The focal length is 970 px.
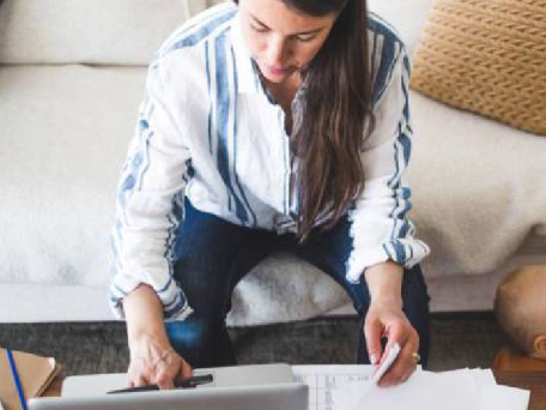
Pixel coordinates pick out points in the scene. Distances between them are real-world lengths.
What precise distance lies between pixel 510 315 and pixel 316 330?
0.46m

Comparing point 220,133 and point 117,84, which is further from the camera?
point 117,84

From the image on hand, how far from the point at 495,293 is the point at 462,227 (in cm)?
18

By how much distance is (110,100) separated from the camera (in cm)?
170

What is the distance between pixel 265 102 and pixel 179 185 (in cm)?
16

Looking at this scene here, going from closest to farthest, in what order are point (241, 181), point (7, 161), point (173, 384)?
point (173, 384) → point (241, 181) → point (7, 161)

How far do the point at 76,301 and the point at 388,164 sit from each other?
0.64 m

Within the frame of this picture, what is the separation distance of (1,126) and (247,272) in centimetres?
51

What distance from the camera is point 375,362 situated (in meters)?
1.10

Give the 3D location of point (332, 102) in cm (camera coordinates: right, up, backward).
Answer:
(7, 12, -114)

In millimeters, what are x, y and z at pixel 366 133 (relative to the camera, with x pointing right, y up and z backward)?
(118, 89, -1211)

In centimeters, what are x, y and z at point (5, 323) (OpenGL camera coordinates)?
(-48, -21, -177)

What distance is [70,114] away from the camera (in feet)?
5.43

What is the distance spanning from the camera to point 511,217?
1462 mm

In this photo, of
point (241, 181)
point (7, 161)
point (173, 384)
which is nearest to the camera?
point (173, 384)

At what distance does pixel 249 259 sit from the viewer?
1381 millimetres

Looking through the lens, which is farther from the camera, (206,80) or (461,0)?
(461,0)

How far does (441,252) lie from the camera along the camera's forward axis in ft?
4.88

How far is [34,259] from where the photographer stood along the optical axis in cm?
149

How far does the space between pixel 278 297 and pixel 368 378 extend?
0.45 m

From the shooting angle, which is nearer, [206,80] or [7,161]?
[206,80]

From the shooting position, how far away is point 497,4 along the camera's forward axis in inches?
60.1

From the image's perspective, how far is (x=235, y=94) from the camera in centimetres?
117
